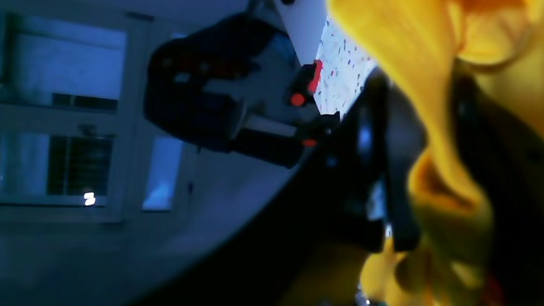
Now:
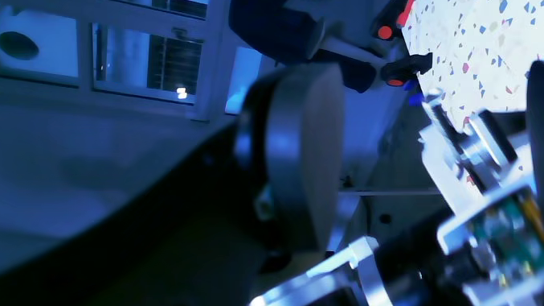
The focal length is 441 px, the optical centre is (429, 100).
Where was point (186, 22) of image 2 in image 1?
[94, 118]
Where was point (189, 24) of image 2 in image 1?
[97, 120]
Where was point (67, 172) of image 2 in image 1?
out of view
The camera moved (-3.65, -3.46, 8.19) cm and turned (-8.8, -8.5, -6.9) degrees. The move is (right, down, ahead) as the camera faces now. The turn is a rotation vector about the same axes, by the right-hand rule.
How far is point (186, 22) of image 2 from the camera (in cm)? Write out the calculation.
Match in image 1: (94, 118)
Lens distortion: small
Corrected for the turn = (94, 118) rotated by (8.8, 8.5, 6.9) degrees = (188, 18)
Shift in y = 18 - 22 = -4 px, too small to triangulate
Depth ≈ 268.7 cm
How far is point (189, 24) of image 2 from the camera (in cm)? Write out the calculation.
Match in image 1: (97, 120)
Lens distortion: small
Corrected for the turn = (97, 120) rotated by (8.8, 8.5, 6.9) degrees = (191, 20)
Shift in y = 20 - 24 = -4 px, too small to triangulate
Depth ≈ 269.6 cm
